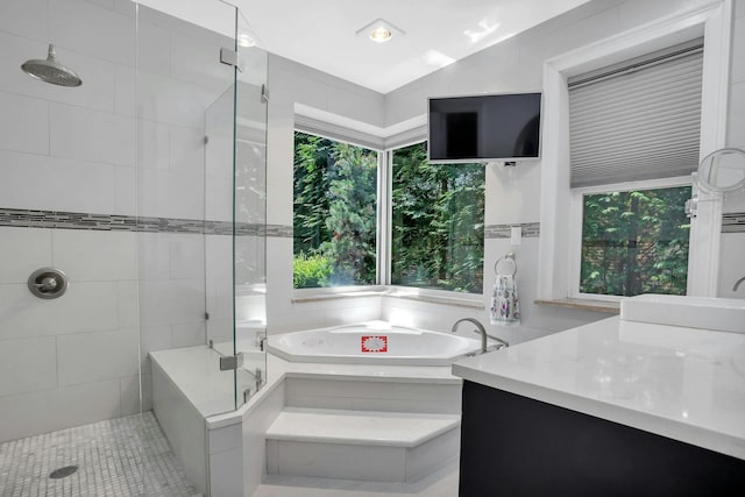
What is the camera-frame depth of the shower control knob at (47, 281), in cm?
195.8
